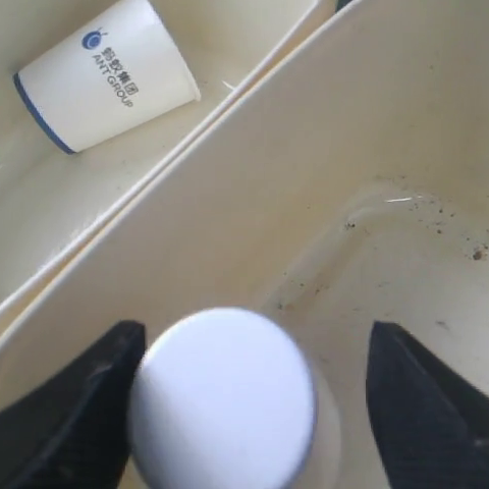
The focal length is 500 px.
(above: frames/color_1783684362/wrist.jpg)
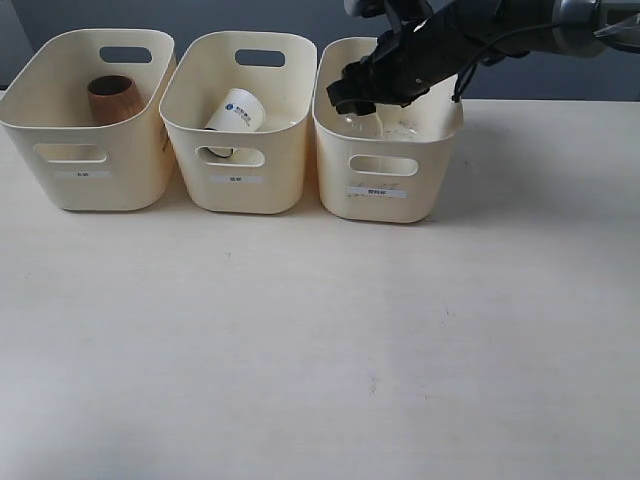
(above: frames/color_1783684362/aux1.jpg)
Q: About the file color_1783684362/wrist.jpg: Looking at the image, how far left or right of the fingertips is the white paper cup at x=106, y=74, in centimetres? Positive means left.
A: +8.1
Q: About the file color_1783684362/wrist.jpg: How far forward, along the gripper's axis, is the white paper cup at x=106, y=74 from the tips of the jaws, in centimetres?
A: 18.3
